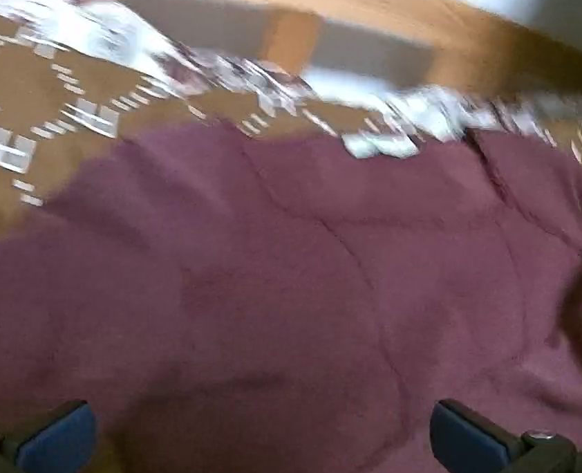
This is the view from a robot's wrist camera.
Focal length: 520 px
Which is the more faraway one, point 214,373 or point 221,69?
Point 221,69
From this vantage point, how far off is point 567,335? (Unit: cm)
32 centimetres
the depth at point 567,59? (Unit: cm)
55 centimetres
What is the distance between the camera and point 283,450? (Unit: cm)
21 centimetres
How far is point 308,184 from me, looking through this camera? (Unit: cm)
34 centimetres
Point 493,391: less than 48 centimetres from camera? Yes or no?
Yes
